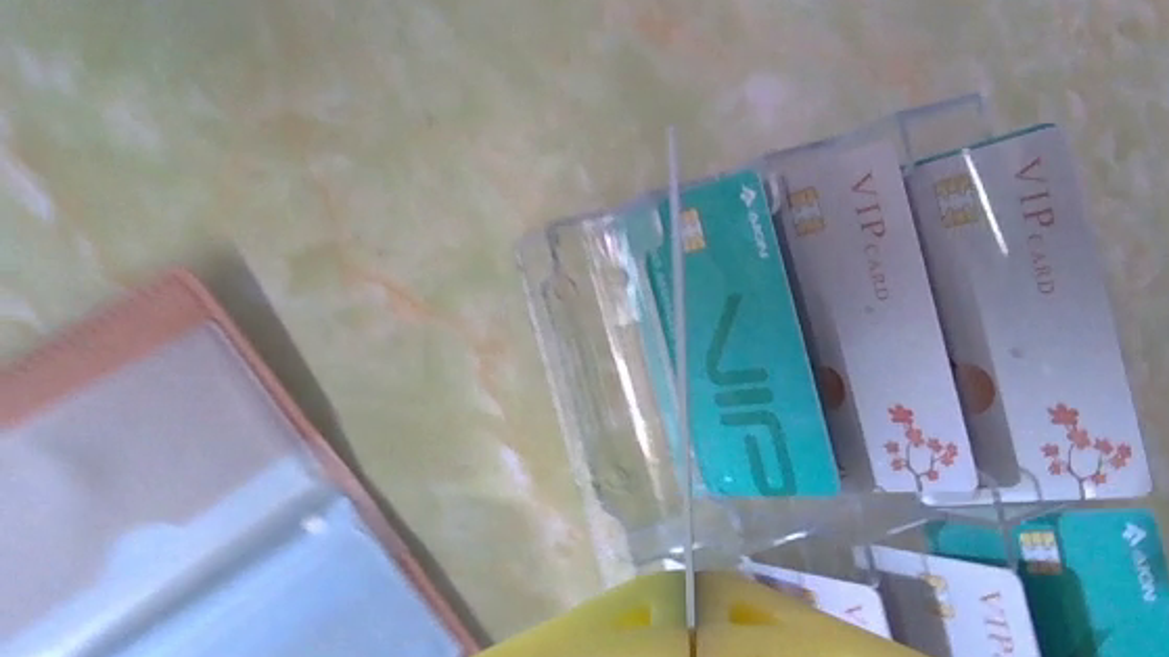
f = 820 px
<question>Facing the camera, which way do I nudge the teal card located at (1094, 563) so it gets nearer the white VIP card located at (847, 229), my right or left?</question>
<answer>Right</answer>
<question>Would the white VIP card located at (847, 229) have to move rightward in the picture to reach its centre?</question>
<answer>No</answer>
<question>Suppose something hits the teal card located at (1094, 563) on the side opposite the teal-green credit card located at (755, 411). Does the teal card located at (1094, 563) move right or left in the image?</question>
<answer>Left</answer>
